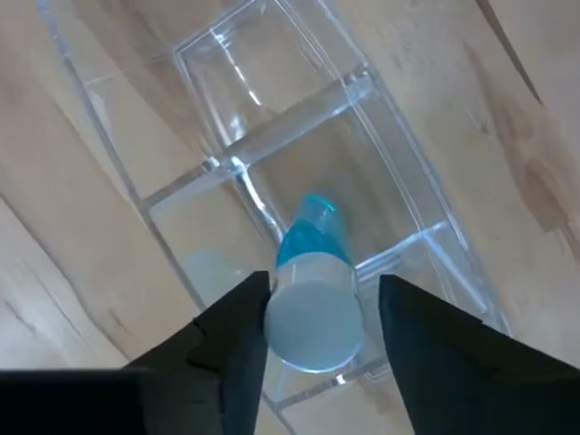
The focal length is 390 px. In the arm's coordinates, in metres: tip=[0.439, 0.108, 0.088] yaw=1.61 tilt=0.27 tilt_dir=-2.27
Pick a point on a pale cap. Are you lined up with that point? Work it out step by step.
Pale cap: pixel (311, 301)
Spot straight below the gripper: (325, 289)
Gap right in the image ≈ -0.001 m
Gap up in the image ≈ 0.005 m (as if seen from straight overhead; perspective puts the point's pixel below the landing spot)
Image right, in the arm's axes = (cos(yaw), sin(yaw)) = (cos(1.61), sin(1.61)) = (-0.039, 0.999)
Image up, in the arm's axes = (-sin(yaw), cos(yaw)) = (-0.999, -0.039)
Move = gap right * image right + gap up * image up = -0.001 * (-0.039, 0.999) + 0.005 * (-0.999, -0.039) = (-0.005, -0.001) m
Goal = tip + move = (0.439, 0.108) + (-0.005, -0.001) = (0.434, 0.107) m
Distance to move = sqrt((-0.005)^2 + (-0.001)^2) = 0.005 m
Lined up (within 0.02 m)? 0.005 < 0.02, so yes
